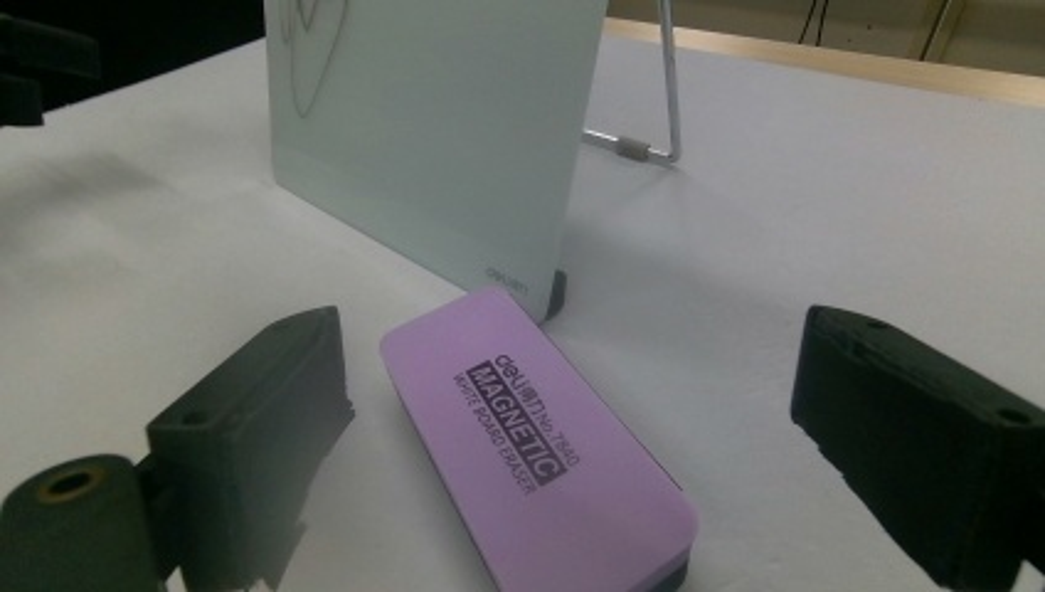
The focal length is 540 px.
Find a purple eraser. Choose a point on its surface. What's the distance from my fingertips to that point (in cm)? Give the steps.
Where the fingertips would meet: at (563, 336), depth ≈ 11.2 cm
Purple eraser: at (575, 509), depth ≈ 13.4 cm
Forward = object depth − fingertip depth = 13.4 − 11.2 = 2.2 cm
Right of the fingertips ≈ 0.5 cm
Down from the fingertips ≈ 4.5 cm
Straight-line distance = √(forward² + right² + down²) = √(2.2² + 0.5² + 4.5²) = 5.0 cm
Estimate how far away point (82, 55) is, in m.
0.327
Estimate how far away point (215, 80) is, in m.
0.474
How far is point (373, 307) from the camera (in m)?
0.236
